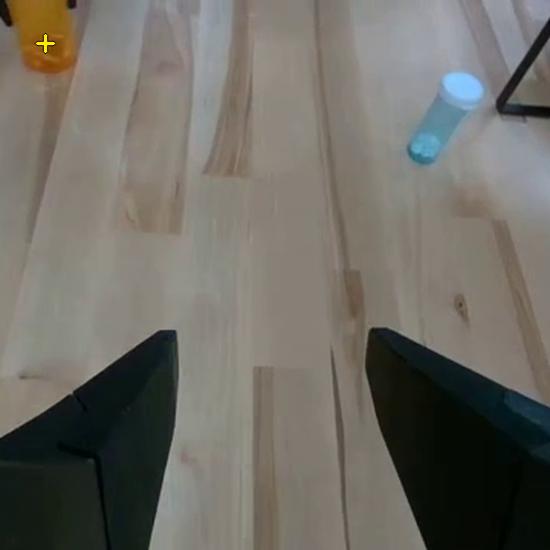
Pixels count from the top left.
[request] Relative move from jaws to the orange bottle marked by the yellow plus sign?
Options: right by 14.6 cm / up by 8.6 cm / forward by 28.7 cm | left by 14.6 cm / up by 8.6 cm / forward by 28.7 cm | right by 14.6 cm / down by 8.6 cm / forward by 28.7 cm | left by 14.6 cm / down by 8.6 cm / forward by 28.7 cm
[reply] left by 14.6 cm / up by 8.6 cm / forward by 28.7 cm
